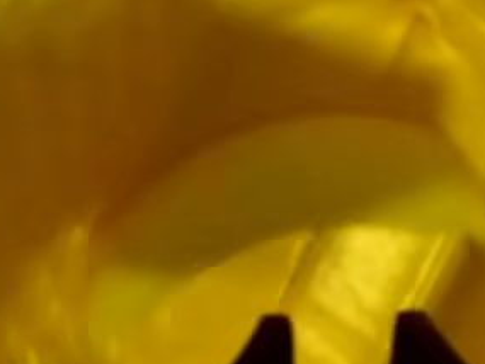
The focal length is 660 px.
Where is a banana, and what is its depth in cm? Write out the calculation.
Pixel: (288, 201)
Opposite edges: (91, 287), (461, 155)
Size in the image = √((461 - 91)² + (287 - 155)²) = 393 px
Physical size ≈ 13.6 cm
Distance from the camera = focal length · physical size / size in the image = 660 · 13.6 / 393 = 22.8 cm
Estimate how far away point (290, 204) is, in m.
0.22
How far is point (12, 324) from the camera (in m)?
0.19
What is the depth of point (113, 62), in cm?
19.6
